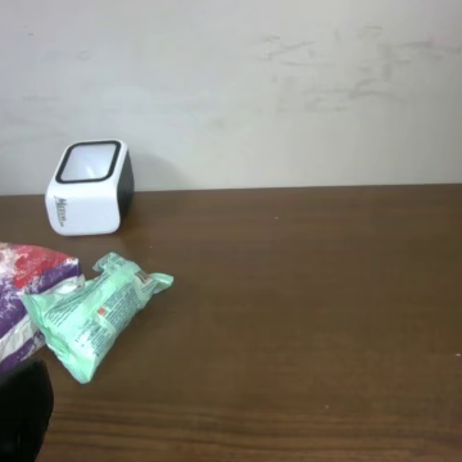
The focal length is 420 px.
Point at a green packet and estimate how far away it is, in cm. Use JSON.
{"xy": [81, 313], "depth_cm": 32.2}
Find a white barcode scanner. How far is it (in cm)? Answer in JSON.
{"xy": [89, 194], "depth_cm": 50.7}
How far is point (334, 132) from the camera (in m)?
0.595
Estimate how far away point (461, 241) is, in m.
0.473
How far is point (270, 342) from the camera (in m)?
0.351
